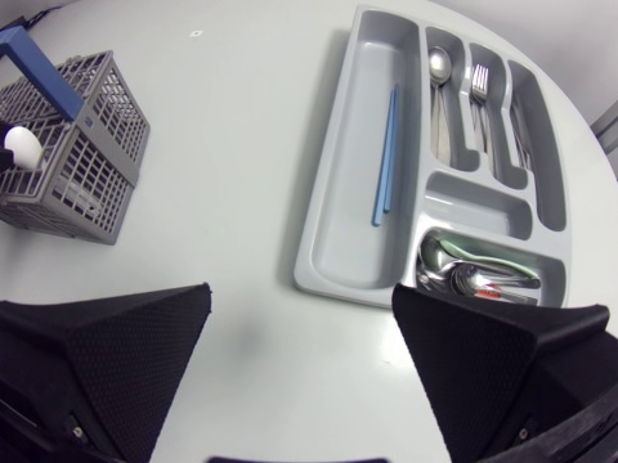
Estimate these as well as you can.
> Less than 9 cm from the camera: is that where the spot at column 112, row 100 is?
no
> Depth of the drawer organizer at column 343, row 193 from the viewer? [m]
Roughly 0.27 m.
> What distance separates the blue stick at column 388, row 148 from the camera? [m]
Close to 0.28 m.
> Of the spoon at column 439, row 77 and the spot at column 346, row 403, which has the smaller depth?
The spot at column 346, row 403 is closer to the camera.
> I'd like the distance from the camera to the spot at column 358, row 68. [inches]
The camera is 13 in from the spot at column 358, row 68.
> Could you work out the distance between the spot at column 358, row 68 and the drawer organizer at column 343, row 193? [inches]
About 7 in apart.
